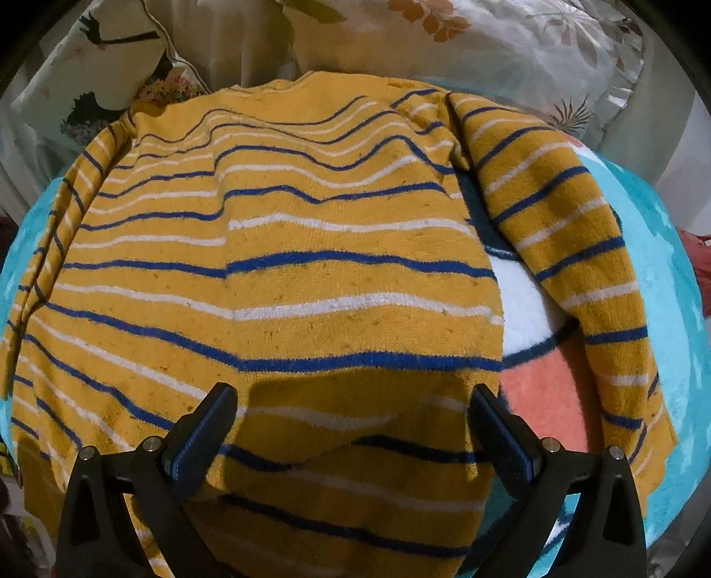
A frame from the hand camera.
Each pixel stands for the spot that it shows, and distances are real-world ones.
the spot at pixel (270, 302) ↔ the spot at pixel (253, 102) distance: 25.3cm
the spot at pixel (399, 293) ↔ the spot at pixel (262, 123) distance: 18.6cm
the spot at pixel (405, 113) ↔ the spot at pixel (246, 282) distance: 17.0cm
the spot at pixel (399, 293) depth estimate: 10.4cm
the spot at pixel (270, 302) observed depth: 11.0cm
